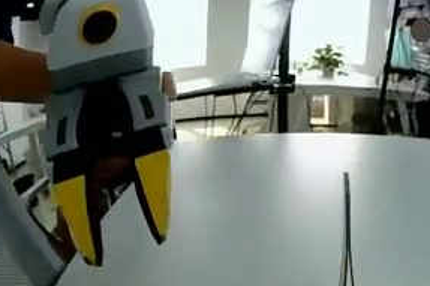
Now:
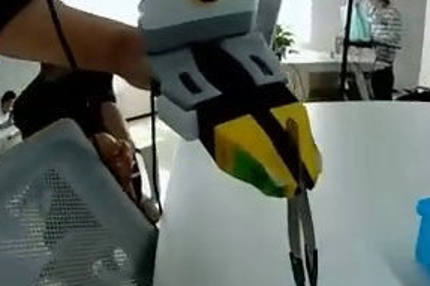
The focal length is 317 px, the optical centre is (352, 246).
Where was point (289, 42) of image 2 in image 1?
[338, 63]
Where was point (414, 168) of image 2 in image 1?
[360, 231]
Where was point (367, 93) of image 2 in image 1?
[409, 124]
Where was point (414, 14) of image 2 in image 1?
out of view
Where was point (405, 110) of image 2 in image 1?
[410, 148]
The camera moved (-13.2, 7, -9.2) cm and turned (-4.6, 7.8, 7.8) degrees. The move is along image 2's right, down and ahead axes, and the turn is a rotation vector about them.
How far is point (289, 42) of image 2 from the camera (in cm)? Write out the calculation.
Match in image 1: (338, 63)
Lens distortion: too large to triangulate
Depth ≈ 267.0 cm
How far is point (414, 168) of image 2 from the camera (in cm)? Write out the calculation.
Match in image 1: (360, 231)
Lens distortion: small
Without the rotation = (360, 231) rotated by (4.6, -7.8, -7.8) degrees = (313, 207)
Parallax in x = 313 − 414 = -101 px
Pixels from centre = 313 − 352 = -39 px
Depth = (focal length × move right − pixels from centre × move ahead) / parallax = (317 × (-13.2) − (-39) × (-9.2)) / (-101) = (-4184.4 − 358.8) / (-101) = -4543.2 / (-101) = 45.0 cm
